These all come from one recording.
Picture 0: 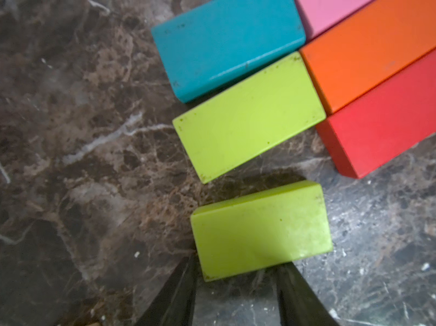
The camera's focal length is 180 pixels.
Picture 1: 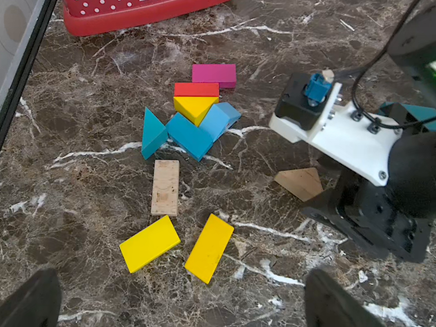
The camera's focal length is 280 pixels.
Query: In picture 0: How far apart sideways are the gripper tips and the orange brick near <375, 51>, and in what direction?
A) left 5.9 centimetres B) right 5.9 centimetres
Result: B
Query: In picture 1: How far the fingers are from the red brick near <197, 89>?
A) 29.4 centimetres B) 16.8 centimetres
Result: A
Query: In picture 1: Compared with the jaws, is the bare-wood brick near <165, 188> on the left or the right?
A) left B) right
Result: A
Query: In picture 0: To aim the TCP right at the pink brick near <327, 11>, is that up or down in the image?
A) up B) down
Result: A
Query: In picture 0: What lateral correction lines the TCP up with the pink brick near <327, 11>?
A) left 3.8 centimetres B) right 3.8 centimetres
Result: B
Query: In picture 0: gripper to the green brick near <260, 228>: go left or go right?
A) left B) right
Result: B
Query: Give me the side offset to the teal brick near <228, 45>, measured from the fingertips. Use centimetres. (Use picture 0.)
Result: Left 0.3 centimetres.
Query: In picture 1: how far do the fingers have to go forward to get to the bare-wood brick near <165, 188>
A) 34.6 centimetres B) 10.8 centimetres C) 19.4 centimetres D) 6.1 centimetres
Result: C
